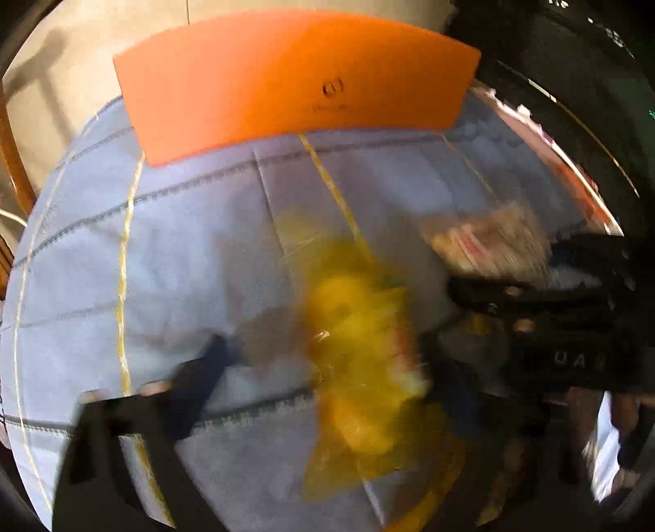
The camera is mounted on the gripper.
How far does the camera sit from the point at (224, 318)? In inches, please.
5.2
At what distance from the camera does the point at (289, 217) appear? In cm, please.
16.6
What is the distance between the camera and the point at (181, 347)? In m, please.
0.119
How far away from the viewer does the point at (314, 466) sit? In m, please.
0.099
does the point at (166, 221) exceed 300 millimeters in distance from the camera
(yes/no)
no
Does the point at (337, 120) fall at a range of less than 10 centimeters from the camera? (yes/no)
no
